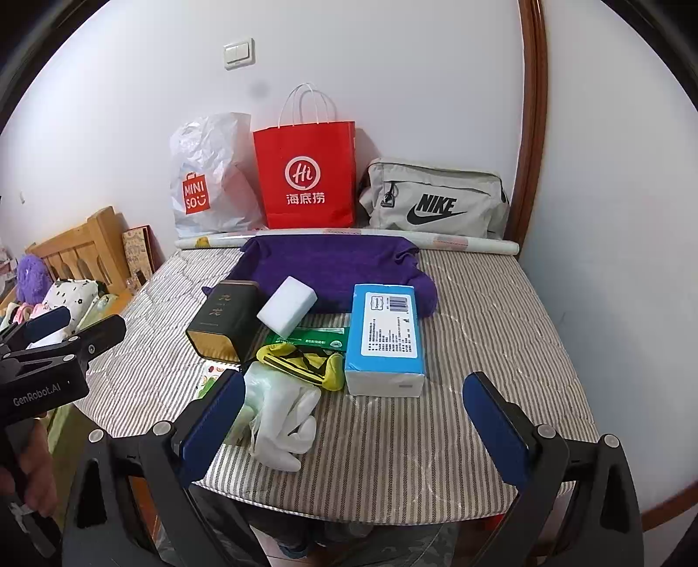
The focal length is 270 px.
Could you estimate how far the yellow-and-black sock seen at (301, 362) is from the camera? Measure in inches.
I'd estimate 12.4in.
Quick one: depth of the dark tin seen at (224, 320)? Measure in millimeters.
Looks like 335mm.
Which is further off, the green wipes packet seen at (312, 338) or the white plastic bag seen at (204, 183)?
The white plastic bag is farther.
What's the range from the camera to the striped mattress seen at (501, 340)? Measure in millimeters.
It's roughly 383mm from the lens.
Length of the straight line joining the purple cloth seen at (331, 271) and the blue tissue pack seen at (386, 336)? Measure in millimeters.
Straight line: 242mm.
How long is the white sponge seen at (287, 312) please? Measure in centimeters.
Maybe 8.2cm.
